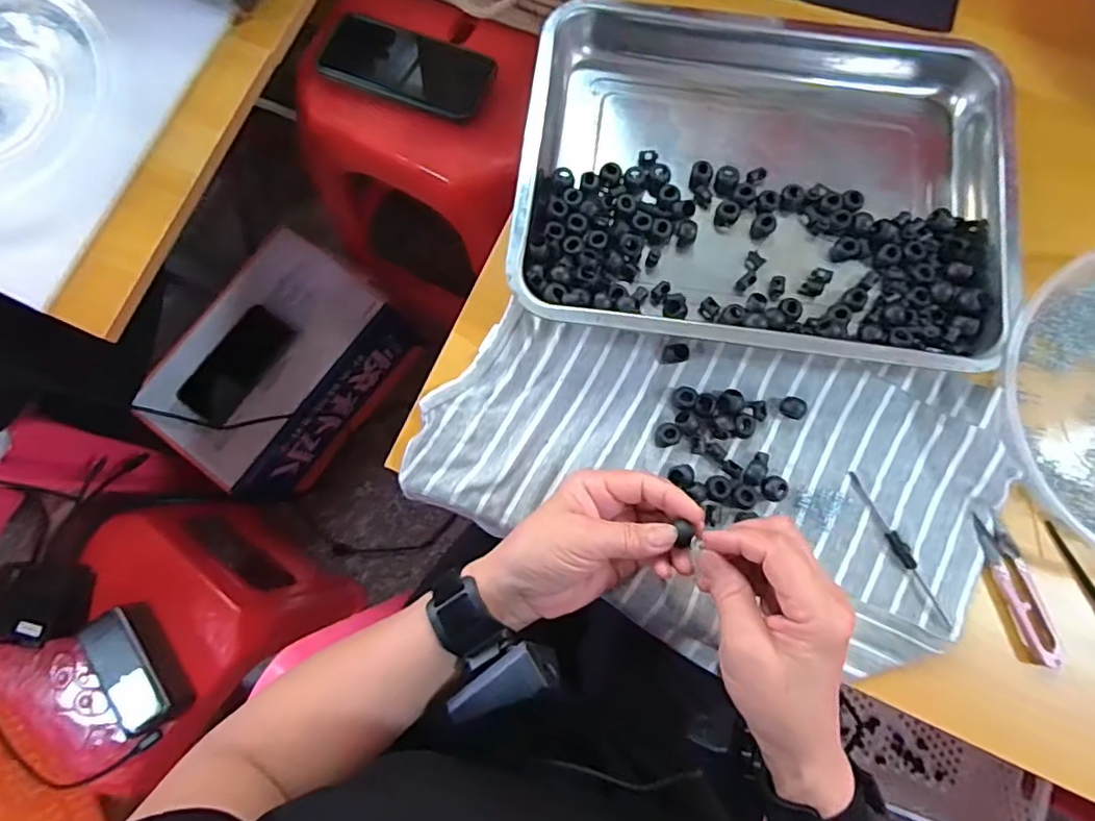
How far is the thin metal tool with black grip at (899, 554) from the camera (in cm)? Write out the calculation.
Edges: (848, 474), (946, 617)
Physical size ≈ 11.7 cm
Size in the image = √((946 − 848)² + (617 − 474)²) = 173 px
Focal length ≈ 590 px
Depth = focal length × physical size / size in the image = 590 × 11.7 / 173 = 39.9 cm
